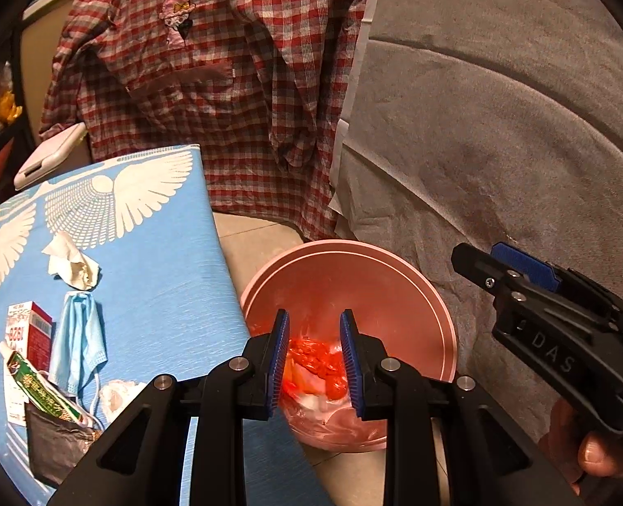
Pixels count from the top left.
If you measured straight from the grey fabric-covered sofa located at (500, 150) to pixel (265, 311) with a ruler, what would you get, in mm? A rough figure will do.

320

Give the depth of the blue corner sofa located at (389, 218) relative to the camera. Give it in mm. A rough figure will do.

no blue corner sofa visible

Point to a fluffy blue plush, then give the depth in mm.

not in frame

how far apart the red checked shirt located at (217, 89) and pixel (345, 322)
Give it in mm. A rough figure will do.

552

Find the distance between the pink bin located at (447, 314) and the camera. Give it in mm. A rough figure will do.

271

